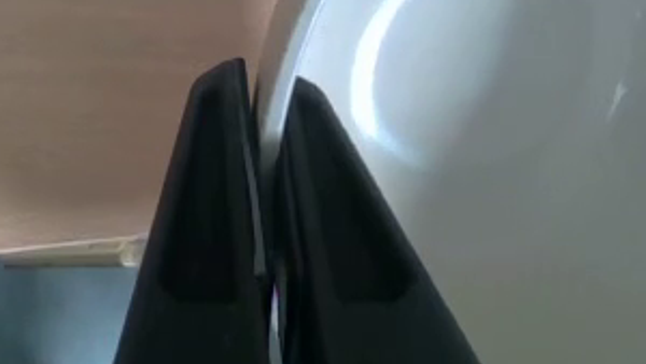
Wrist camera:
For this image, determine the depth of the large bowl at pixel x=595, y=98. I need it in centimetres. approx. 19.2 cm
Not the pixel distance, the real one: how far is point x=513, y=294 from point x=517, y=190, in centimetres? approx. 2.6 cm
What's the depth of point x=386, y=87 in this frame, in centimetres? approx. 17.2 cm
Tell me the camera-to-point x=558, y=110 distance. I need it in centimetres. approx. 19.1 cm
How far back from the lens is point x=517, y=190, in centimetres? approx. 19.2 cm
